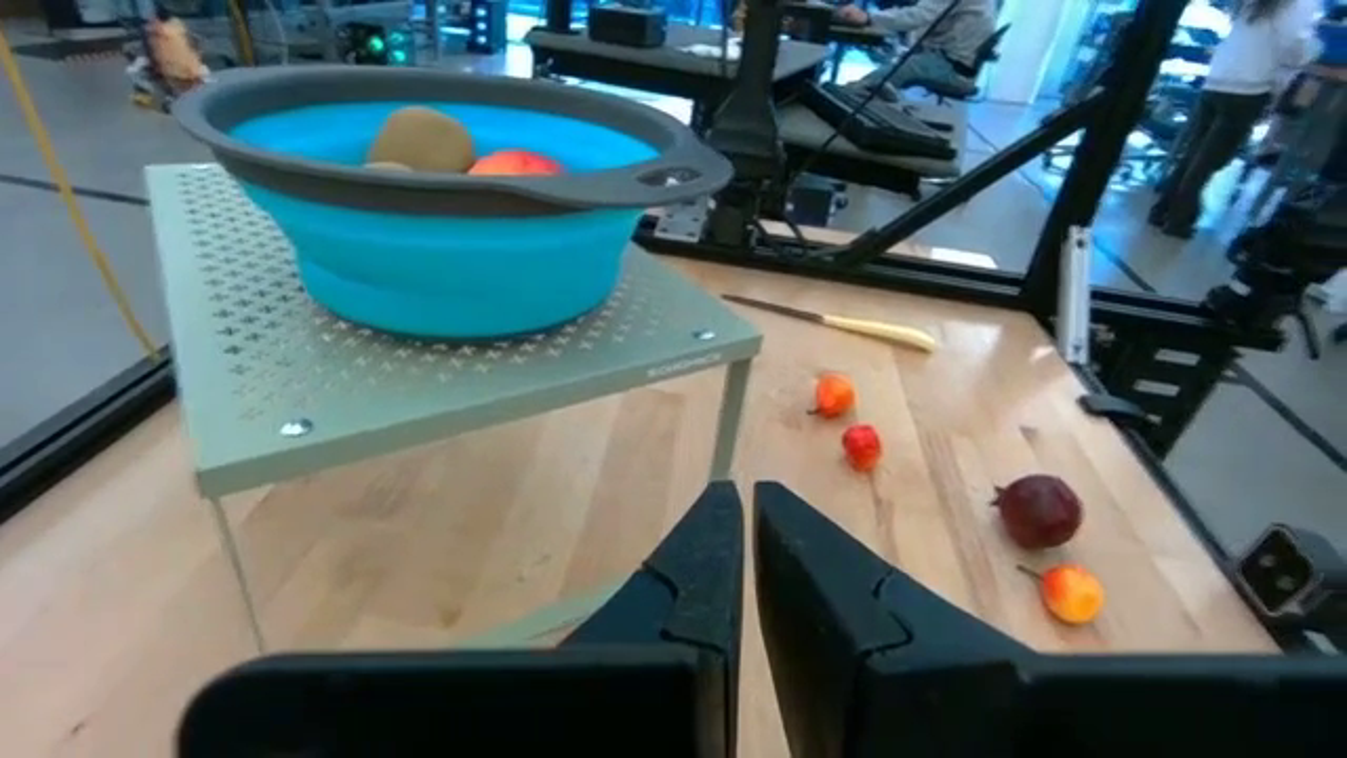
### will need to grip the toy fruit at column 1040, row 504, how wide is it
It measures about 48 millimeters.

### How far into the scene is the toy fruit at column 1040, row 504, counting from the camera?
Close to 431 millimeters.

